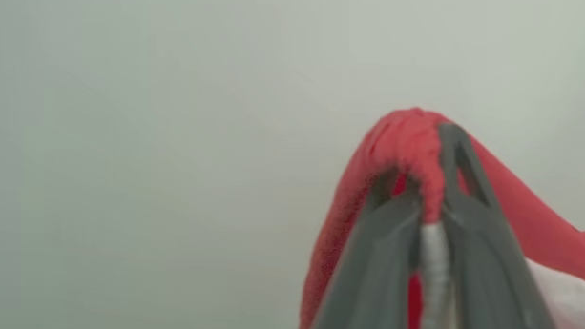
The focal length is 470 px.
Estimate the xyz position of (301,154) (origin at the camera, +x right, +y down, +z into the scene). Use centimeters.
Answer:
(0.9, -0.9, 43.7)

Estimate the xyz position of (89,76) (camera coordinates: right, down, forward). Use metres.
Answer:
(-0.130, -0.059, 0.334)

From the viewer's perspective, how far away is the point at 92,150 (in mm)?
363

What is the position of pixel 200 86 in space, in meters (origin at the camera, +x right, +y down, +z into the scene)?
(-0.066, -0.059, 0.365)

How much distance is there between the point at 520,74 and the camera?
0.48m

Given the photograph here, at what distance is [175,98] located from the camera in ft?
1.19

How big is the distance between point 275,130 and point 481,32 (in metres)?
0.23

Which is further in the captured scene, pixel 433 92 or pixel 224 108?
pixel 433 92

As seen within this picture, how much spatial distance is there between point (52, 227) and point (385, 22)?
0.30 meters

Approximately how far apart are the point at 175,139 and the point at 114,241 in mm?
99

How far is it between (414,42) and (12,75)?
0.987ft

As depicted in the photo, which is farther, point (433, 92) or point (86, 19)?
point (433, 92)

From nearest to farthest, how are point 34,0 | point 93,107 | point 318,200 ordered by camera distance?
point 34,0
point 93,107
point 318,200

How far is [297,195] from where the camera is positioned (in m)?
0.46

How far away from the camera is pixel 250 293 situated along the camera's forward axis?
512mm

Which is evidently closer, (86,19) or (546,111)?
(86,19)

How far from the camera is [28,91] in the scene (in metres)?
0.33

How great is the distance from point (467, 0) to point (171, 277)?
37.5 centimetres

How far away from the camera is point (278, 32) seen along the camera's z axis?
0.36 meters

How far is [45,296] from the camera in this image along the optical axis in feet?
1.36

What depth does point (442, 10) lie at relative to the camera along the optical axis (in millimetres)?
400

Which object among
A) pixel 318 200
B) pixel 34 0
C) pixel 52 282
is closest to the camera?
pixel 34 0

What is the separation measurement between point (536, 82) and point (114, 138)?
0.44m
